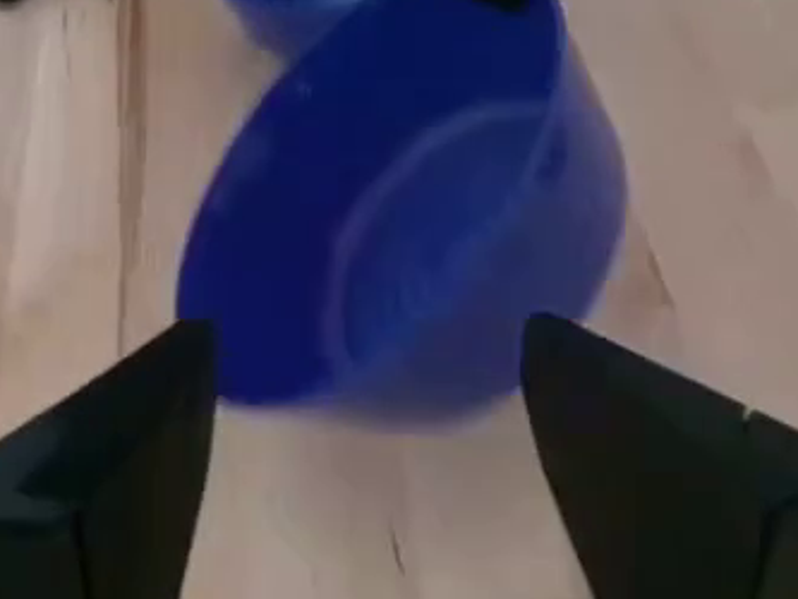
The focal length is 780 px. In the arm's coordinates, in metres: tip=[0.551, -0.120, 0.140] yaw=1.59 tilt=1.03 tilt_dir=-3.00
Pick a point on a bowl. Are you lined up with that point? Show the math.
Bowl: at (396, 214)
Going straight down, the gripper lands at: (441, 587)
Gap right in the image: about 0.001 m
Gap up in the image: about 0.079 m
Image right, in the arm's axes = (cos(yaw), sin(yaw)) = (cos(1.59), sin(1.59)) = (-0.019, 1.000)
Image up, in the arm's axes = (-sin(yaw), cos(yaw)) = (-1.000, -0.019)
Move = gap right * image right + gap up * image up = 0.001 * (-0.019, 1.000) + 0.079 * (-1.000, -0.019) = (-0.079, -0.001) m
New position = tip + move = (0.551, -0.120) + (-0.079, -0.001) = (0.472, -0.121) m
Distance to move = sqrt((-0.079)^2 + (-0.001)^2) = 0.079 m
Lined up (within 0.02 m)? 0.079 >= 0.02, so no
